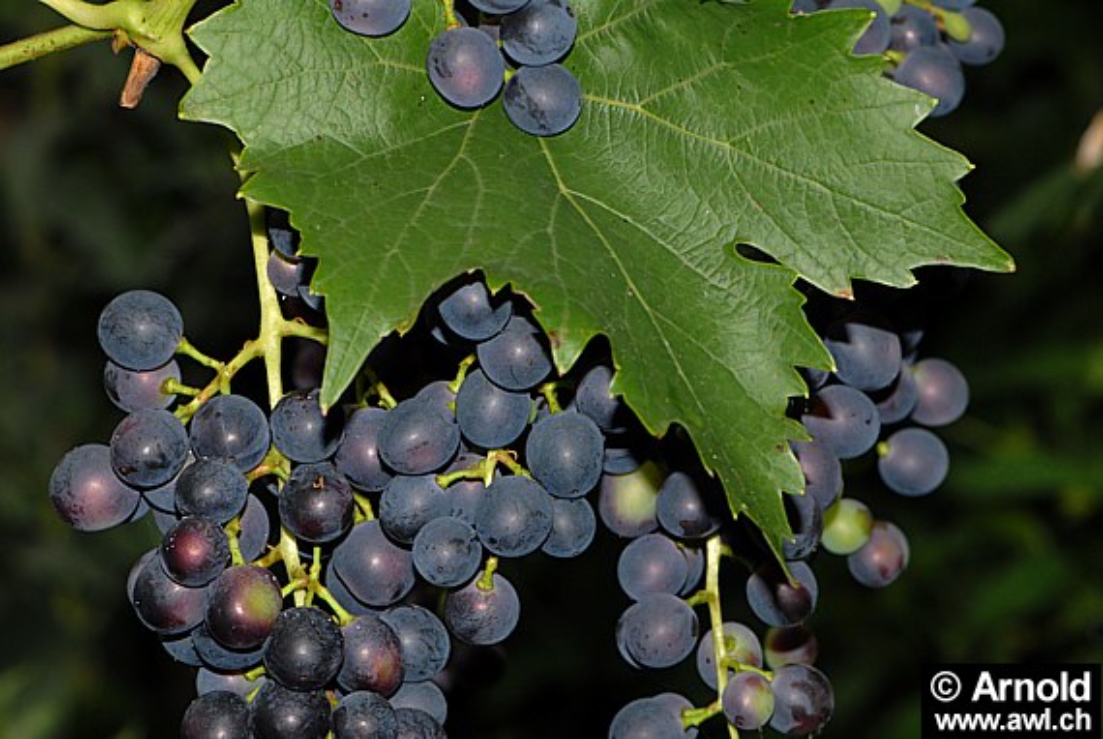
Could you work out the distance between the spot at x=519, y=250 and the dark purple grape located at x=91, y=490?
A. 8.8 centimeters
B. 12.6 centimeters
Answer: A
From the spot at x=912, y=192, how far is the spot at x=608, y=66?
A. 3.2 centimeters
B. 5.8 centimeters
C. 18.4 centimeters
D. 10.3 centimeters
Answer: B
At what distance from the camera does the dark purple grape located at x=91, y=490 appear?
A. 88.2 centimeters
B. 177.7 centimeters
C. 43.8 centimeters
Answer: C
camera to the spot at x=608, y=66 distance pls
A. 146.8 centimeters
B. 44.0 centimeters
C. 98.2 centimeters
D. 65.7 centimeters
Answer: B
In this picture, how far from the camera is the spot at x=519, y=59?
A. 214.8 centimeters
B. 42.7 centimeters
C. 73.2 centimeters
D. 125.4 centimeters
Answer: B
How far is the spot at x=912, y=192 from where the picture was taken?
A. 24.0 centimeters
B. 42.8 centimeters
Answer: B
